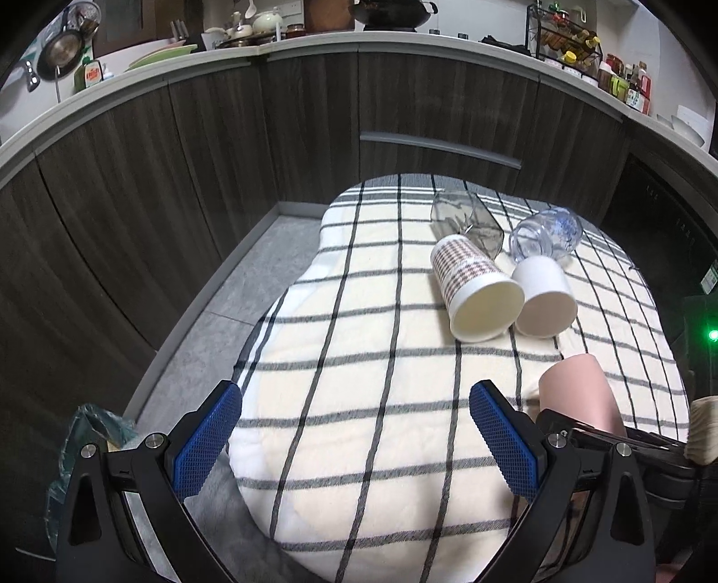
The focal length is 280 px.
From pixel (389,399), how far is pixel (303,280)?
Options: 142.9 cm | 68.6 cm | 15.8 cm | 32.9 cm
15.8 cm
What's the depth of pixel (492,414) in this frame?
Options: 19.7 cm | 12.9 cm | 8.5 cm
8.5 cm
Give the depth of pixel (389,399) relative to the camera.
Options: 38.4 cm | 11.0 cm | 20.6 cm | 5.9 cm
20.6 cm
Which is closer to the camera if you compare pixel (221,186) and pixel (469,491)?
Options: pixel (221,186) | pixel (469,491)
pixel (469,491)
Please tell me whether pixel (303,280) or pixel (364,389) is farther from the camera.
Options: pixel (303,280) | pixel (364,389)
pixel (303,280)
